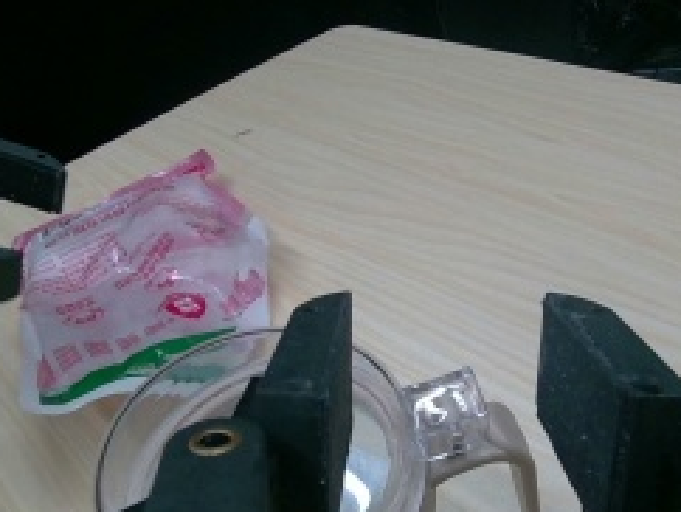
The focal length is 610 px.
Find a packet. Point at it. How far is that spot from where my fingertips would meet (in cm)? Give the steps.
Where the fingertips would meet: at (444, 339), depth ~ 11.2 cm
Packet: at (144, 265), depth ~ 32.2 cm
Ahead = object depth - fingertip depth = 32.2 - 11.2 = 21.0 cm
Right of the fingertips ~ -14.1 cm
Down from the fingertips ~ -2.6 cm
Straight-line distance = sqrt(ahead**2 + right**2 + down**2) = sqrt(21.0**2 + (-14.1)**2 + (-2.6)**2) = 25.4 cm
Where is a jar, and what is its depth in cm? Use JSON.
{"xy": [429, 429], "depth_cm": 15.8}
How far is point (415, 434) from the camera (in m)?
0.158
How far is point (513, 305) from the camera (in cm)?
31.6
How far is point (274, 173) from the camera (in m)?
0.451
